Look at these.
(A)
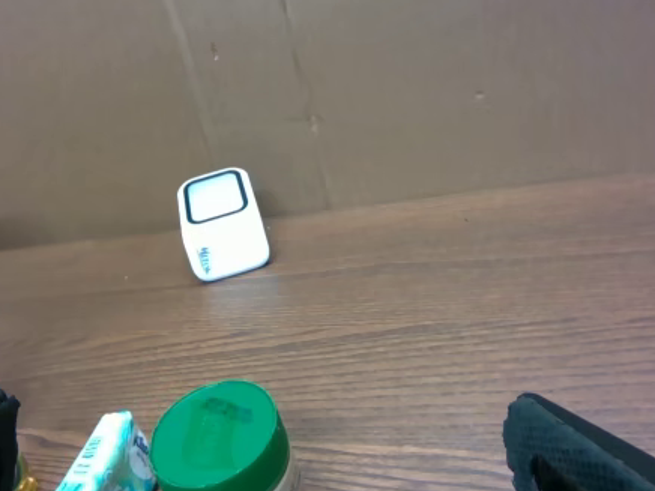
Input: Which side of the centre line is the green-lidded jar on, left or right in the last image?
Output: left
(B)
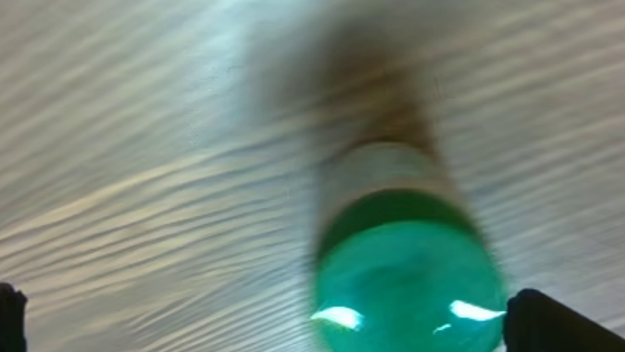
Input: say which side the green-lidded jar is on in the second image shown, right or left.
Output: right
